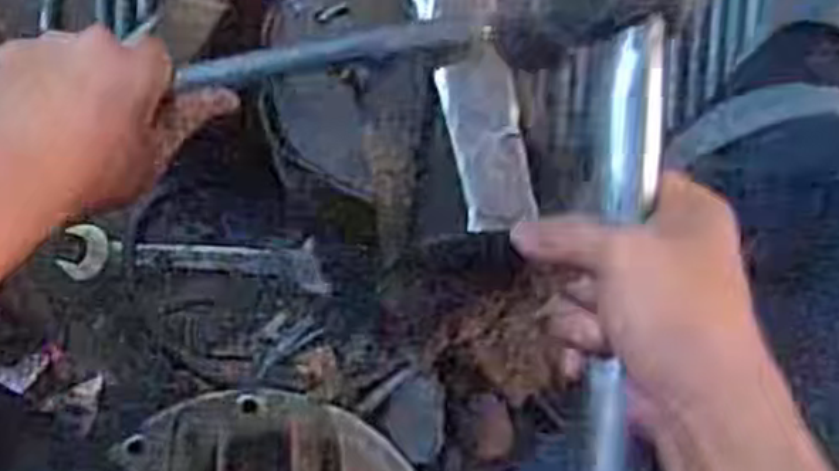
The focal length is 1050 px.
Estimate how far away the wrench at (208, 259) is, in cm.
88.3
